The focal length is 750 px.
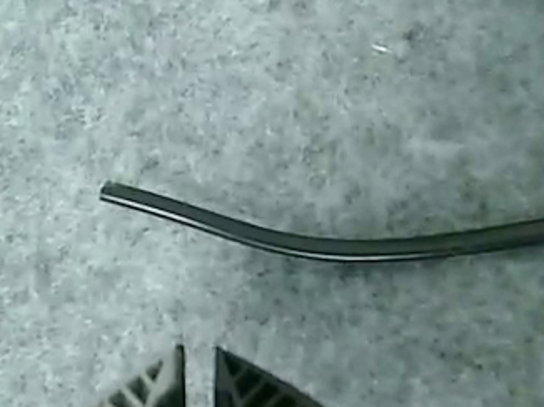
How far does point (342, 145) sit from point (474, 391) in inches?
2.25

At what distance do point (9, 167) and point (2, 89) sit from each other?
19mm

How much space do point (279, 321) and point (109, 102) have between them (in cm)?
6.4

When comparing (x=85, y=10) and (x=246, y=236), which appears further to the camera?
(x=85, y=10)

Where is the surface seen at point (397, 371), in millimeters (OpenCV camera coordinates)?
(26, 34, 151)

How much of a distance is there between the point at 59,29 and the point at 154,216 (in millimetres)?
58

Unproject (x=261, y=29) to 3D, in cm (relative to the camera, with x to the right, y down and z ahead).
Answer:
(-0.2, -3.9, 17.1)

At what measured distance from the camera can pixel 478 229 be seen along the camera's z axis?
0.501ft

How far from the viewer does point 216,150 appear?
0.551 ft

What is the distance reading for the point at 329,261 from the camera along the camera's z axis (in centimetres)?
15.6

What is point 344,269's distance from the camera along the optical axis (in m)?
0.157

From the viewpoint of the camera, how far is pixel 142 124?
0.567 feet

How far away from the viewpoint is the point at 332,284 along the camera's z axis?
0.157 m

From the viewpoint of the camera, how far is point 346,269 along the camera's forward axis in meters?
0.157

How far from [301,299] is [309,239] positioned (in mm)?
13

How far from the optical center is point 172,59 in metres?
0.174

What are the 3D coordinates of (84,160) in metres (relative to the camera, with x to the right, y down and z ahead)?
(-0.043, -0.010, 0.174)

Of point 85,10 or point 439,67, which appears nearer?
point 439,67

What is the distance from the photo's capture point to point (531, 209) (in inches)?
5.96
